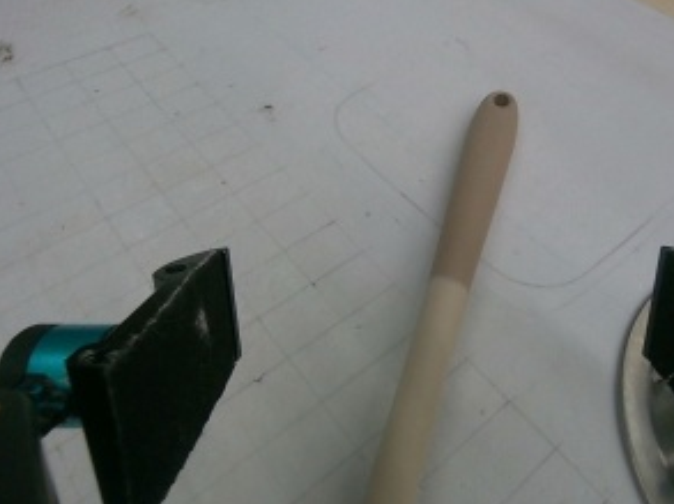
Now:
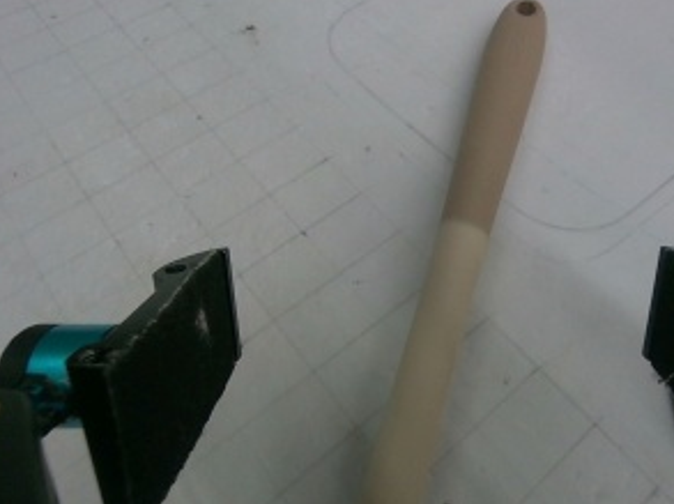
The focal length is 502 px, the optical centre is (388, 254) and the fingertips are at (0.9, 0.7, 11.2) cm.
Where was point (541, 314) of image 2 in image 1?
[512, 356]
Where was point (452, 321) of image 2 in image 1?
[441, 355]
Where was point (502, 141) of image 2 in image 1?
[480, 211]
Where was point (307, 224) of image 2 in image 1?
[316, 276]
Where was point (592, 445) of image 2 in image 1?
[553, 465]
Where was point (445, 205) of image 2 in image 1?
[433, 264]
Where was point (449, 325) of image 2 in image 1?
[439, 359]
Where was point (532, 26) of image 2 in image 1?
[506, 115]
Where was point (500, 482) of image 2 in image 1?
[477, 495]
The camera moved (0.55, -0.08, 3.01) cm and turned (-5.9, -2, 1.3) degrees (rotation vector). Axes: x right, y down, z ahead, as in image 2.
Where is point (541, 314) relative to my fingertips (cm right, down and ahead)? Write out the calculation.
Same point in image 1: (512, 356)
Lens distortion: small
Without the rotation = (512, 356) rotated by (5.9, 2, -1.3) degrees = (530, 301)
Shift in y = 301 - 314 = -13 px
Pixels from centre = 301 - 254 = 47 px
Depth = (focal length * move down - pixels from centre * move ahead) / shift = (502 * (-0.08) - 47 * 3.01) / (-13) = (-40.16 - 141.47) / (-13) = -181.63 / (-13) = 14.0 cm
Right of the camera = (x - centre x) * depth / focal length = (541 - 388) * 14.0 / 502 = 4.3 cm
Down from the camera = (y - centre y) * depth / focal length = (314 - 254) * 14.0 / 502 = 1.7 cm
From the fingertips = (right, down, depth) - fingertips = (4.3, 1.7, 14.0) - (0.9, 0.7, 11.2) = (3.4, 1.0, 2.8) cm
Is that point where the fingertips would close? no
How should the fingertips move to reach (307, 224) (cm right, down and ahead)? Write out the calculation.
Same point in image 1: (316, 276)
Lens distortion: small
Without the rotation = (316, 276) rotated by (5.9, 2, -1.3) degrees = (334, 226)
Shift in x = 334 - 307 = 27 px
Pixels from centre = 334 - 388 = -54 px
Depth = (focal length * move right - pixels from centre * move ahead) / shift = (502 * 0.55 - (-54) * 3.01) / 27 = (276.1 - (-162.54)) / 27 = 438.64 / 27 = 16.2 cm
Right of the camera = (x - centre x) * depth / focal length = (307 - 388) * 16.2 / 502 = -2.6 cm
Down from the camera = (y - centre y) * depth / focal length = (224 - 254) * 16.2 / 502 = -1.0 cm
From the fingertips = (right, down, depth) - fingertips = (-2.6, -1.0, 16.2) - (0.9, 0.7, 11.2) = (-3.5, -1.7, 5.0) cm
Is that point where the fingertips would close? no
